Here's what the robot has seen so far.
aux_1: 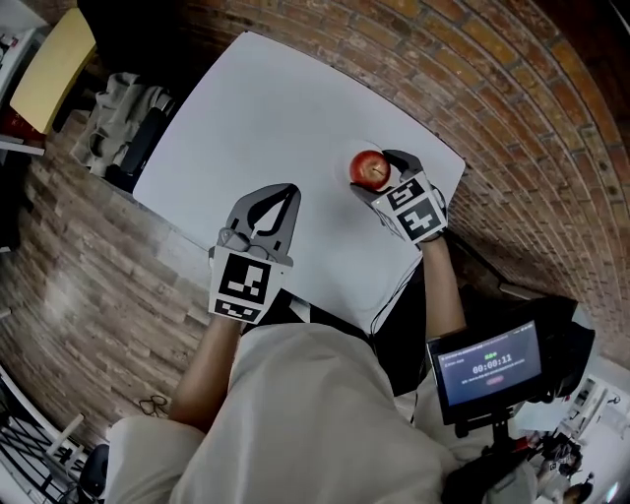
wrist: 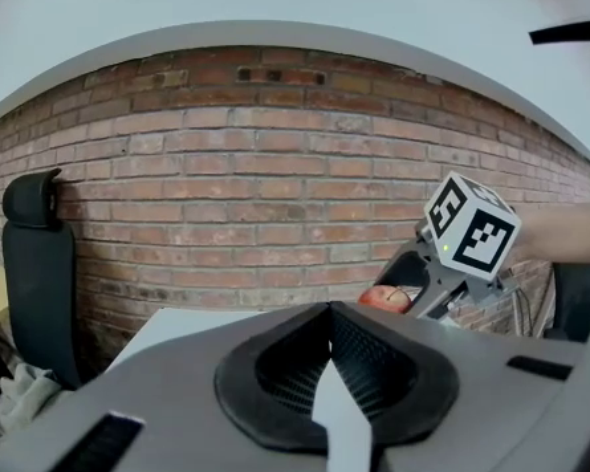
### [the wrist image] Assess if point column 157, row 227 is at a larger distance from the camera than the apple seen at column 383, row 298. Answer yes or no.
Yes.

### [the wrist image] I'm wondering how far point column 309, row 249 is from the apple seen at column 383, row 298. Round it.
0.32 m.

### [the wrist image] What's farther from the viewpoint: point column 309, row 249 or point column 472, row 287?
Point column 309, row 249.

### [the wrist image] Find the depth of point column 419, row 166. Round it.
0.49 m.

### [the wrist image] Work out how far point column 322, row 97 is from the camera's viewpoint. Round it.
0.44 m.

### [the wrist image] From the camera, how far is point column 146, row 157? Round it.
0.46 m.

